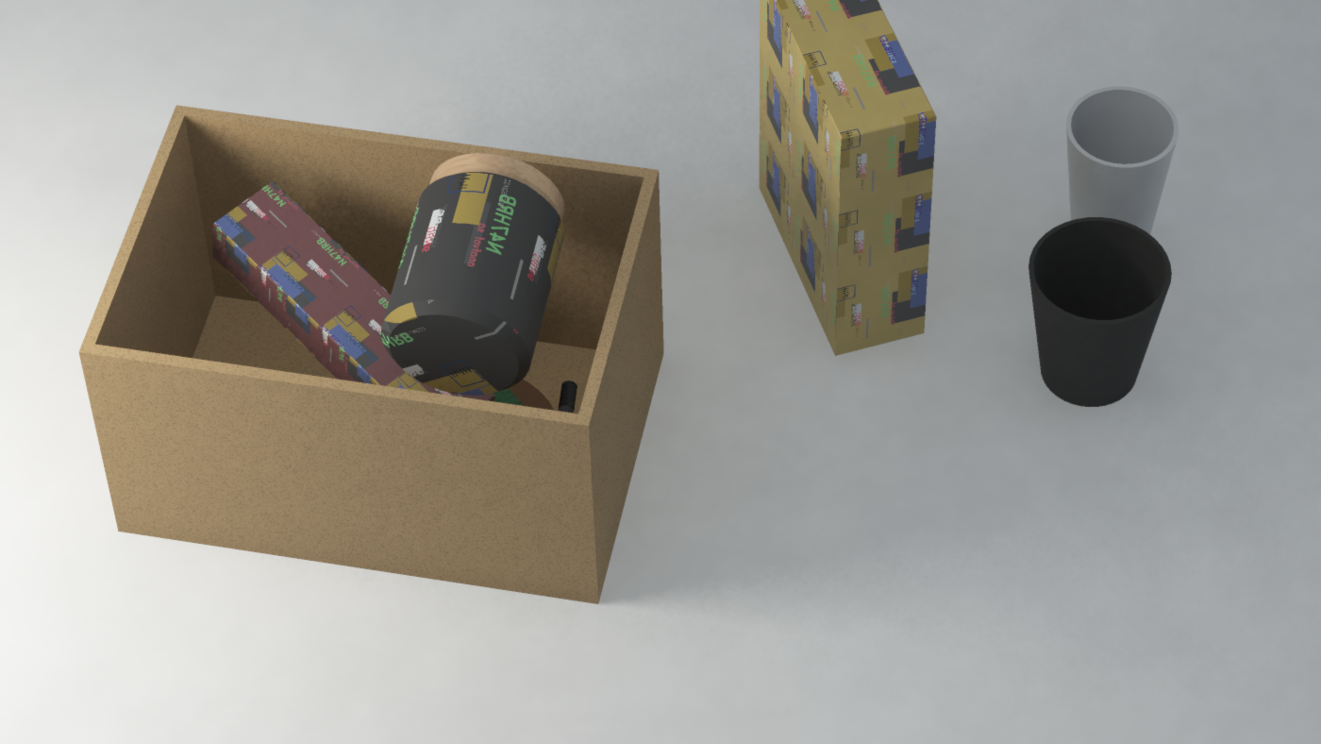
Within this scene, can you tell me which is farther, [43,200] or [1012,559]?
[43,200]

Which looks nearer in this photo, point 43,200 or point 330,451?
point 330,451

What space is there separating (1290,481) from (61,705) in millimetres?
755

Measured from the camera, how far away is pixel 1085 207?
2.30 metres

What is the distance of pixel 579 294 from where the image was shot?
2.26 m

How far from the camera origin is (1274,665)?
214.0 centimetres

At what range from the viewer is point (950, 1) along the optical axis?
2500 millimetres

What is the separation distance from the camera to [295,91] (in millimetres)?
2457

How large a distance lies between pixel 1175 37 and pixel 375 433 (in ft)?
2.27

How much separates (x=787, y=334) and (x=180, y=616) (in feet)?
1.40

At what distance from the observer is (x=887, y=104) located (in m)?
2.16

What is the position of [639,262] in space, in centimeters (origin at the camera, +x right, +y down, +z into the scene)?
(-1.3, -6.5, 214.7)

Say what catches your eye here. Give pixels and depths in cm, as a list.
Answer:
- box (847, 165): 216.4 cm

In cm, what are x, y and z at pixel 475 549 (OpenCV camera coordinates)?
(-11.0, 10.5, 215.9)

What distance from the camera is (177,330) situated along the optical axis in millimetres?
2261

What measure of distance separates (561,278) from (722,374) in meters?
0.12

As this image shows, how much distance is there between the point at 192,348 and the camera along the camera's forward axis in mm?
2301
